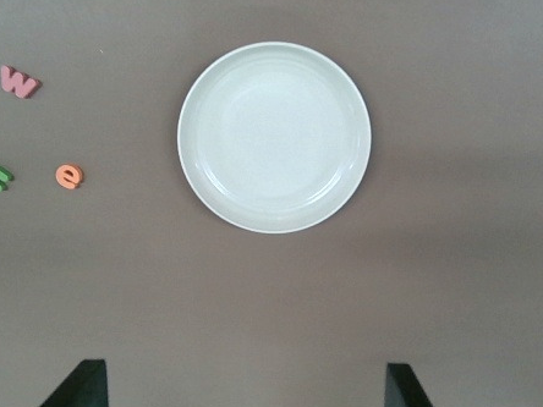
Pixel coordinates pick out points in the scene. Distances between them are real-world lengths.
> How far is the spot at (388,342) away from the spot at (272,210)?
22.6 cm.
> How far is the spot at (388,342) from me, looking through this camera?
58.2 cm.
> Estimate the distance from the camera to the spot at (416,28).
47.3 cm.
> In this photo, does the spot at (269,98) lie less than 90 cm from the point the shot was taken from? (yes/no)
Yes.
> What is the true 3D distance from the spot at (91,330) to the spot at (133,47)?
34.0 cm.
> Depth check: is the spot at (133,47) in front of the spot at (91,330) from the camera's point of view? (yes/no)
Yes.
